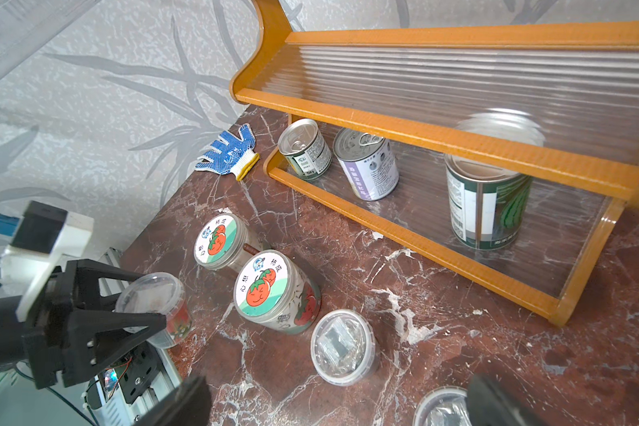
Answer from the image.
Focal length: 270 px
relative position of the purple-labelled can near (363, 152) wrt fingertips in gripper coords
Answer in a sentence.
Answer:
The fingertips need to go 3.1 cm to the right, 1.5 cm up and 29.5 cm forward.
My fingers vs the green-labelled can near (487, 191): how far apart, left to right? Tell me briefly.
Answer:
Roughly 12.6 cm to the right.
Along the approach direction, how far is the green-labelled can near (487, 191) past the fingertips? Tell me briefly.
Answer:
About 16.0 cm, forward only.
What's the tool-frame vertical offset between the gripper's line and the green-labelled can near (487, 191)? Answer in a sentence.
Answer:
Nudge it 1.2 cm up.
